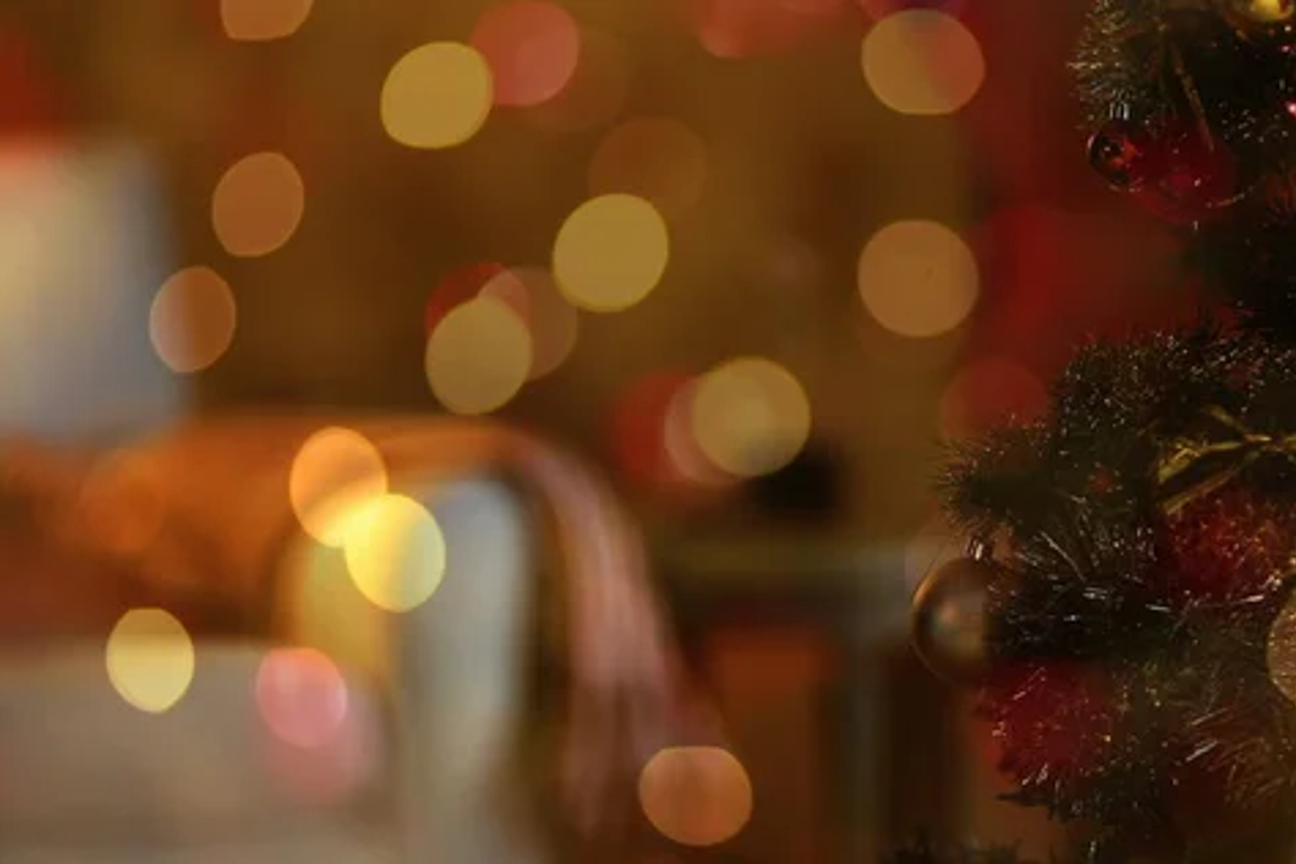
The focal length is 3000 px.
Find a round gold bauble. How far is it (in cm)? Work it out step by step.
Location: (955, 619)
Endpoints: (950, 682), (961, 559)
Apparent size = √((961 − 950)² + (682 − 559)²) = 123 px
Real size ≈ 5.7 cm
Depth = focal length × real size / apparent size = 3000 × 5.7 / 123 = 139.0 cm
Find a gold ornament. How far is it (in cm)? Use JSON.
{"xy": [1253, 447], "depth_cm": 134.4}
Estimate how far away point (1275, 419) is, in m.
1.349
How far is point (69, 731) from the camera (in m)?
1.961
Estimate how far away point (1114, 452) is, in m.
1.347
